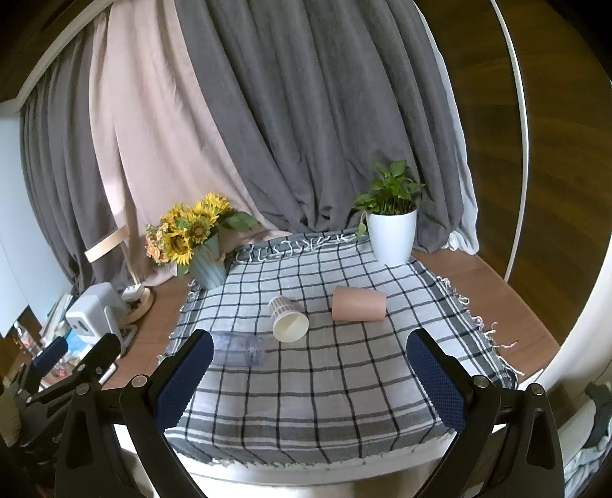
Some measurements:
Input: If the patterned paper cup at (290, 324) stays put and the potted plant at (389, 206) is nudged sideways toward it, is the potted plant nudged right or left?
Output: left
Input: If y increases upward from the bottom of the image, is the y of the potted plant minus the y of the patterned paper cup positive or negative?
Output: positive
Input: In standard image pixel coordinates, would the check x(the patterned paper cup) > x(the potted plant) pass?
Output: no
